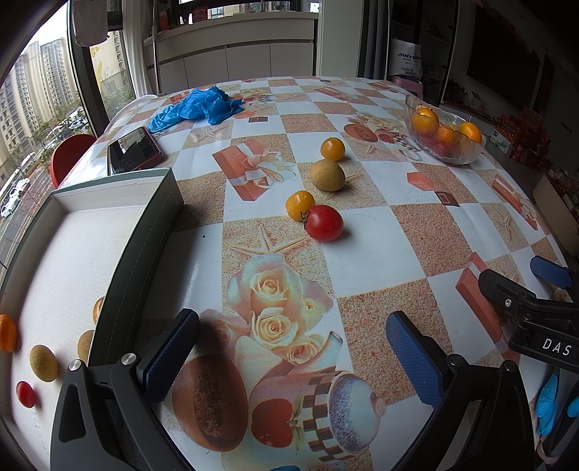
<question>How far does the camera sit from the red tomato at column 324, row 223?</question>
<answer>13.1 cm</answer>
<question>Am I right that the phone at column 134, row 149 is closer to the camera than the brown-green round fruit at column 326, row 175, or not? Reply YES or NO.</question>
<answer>NO</answer>
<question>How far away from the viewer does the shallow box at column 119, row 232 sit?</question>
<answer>14.6 cm</answer>
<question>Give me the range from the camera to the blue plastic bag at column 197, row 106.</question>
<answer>24.9 cm</answer>
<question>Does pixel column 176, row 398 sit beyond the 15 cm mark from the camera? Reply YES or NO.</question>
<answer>NO</answer>
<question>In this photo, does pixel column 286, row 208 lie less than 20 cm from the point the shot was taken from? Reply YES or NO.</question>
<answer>YES</answer>
